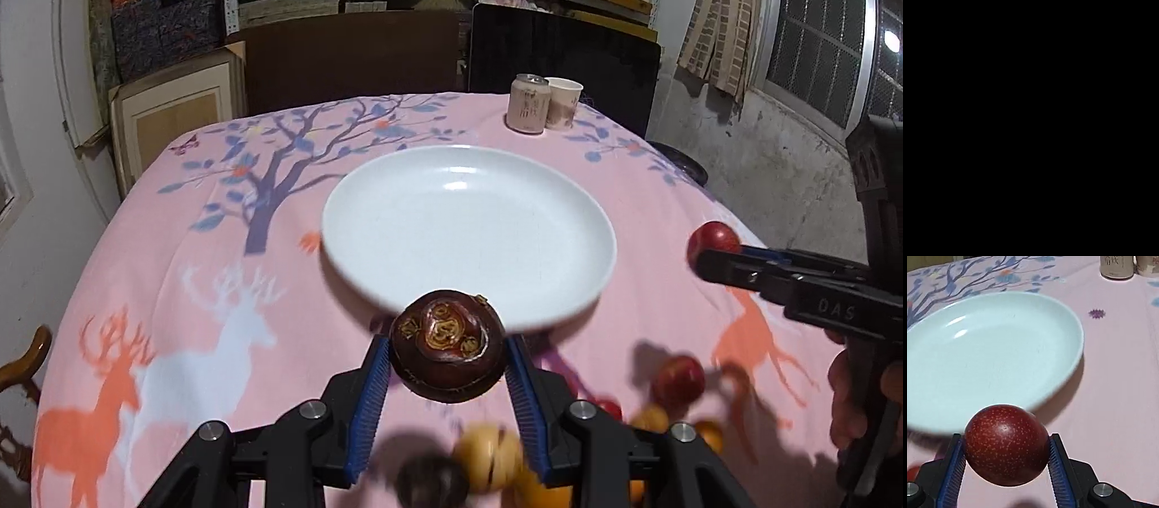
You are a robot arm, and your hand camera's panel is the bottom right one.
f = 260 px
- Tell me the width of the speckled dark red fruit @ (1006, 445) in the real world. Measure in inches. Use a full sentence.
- The width across the speckled dark red fruit @ (1006, 445) works out to 1.4 in.
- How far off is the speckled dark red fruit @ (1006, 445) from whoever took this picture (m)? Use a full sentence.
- Seen from the camera, the speckled dark red fruit @ (1006, 445) lies at a depth of 0.102 m.
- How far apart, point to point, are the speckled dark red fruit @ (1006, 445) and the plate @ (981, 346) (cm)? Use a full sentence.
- The 3D distance between the speckled dark red fruit @ (1006, 445) and the plate @ (981, 346) comes to 26.3 cm.
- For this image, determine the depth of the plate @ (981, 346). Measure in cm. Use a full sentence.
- From the viewpoint of this photo, the plate @ (981, 346) is 35.3 cm away.
